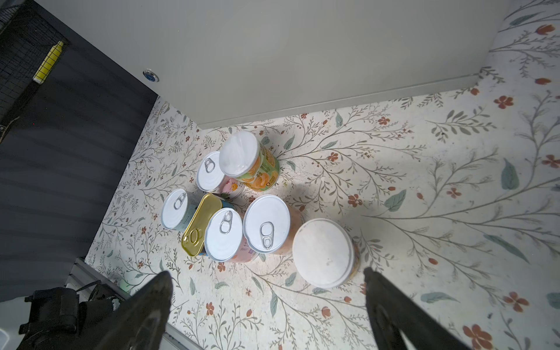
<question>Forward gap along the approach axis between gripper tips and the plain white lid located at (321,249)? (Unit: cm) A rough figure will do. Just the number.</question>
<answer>9</answer>
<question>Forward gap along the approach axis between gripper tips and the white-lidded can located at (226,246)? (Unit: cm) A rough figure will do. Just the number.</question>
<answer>15</answer>
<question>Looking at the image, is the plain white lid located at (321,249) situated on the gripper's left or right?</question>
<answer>right</answer>
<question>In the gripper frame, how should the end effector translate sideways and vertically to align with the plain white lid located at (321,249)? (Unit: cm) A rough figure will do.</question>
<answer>right: 6 and down: 8</answer>
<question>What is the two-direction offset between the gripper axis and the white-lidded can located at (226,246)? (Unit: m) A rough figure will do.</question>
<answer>left: 0.06 and down: 0.14</answer>
